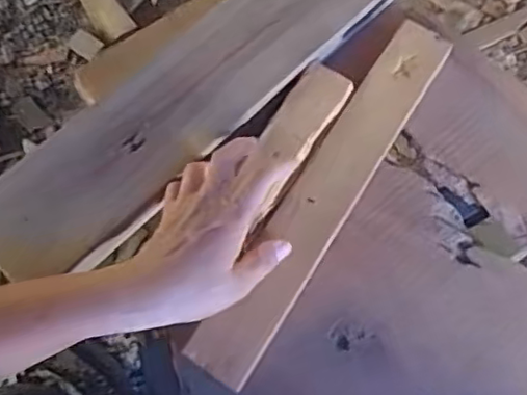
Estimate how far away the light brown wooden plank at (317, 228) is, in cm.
54.4
